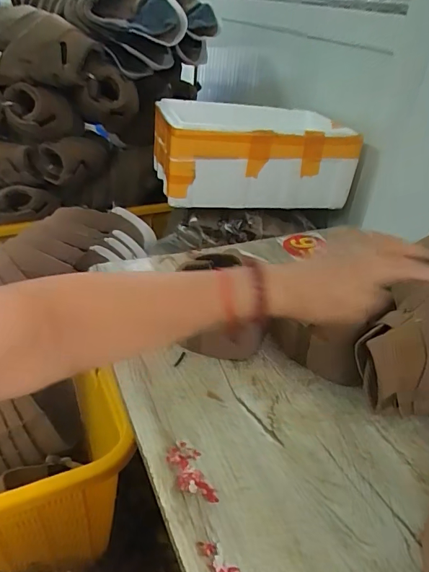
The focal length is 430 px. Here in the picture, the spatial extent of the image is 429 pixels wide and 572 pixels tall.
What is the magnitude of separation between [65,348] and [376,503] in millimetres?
348

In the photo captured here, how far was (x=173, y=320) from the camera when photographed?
13.77 inches

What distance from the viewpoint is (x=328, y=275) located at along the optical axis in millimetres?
348

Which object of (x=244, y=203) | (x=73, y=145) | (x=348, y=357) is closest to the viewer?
(x=348, y=357)

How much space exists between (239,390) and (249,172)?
0.489 m

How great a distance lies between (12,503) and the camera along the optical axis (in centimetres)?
54.6

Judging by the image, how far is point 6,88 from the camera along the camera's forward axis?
103.9 cm

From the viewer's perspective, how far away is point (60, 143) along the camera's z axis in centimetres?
112.8

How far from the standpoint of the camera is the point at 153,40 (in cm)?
102.0

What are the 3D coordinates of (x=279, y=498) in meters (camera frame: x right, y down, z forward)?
(0.065, 0.211, 0.428)

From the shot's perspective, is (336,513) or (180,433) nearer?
(336,513)

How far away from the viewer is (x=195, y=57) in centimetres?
121.9

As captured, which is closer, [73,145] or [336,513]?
[336,513]

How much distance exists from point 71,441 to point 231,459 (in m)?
0.590

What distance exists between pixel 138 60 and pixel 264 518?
106.8cm

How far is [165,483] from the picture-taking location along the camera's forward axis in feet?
1.422

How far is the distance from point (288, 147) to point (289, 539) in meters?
0.691

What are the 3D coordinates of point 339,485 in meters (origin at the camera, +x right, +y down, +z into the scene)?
(0.131, 0.209, 0.450)

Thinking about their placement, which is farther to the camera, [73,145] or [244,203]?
[73,145]

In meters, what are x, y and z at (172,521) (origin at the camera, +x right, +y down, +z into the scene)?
(-0.039, 0.220, 0.404)

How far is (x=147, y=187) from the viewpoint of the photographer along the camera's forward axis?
1.350 m

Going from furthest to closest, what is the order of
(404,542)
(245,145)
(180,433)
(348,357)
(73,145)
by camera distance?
1. (73,145)
2. (245,145)
3. (348,357)
4. (180,433)
5. (404,542)

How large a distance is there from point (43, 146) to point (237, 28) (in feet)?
2.965
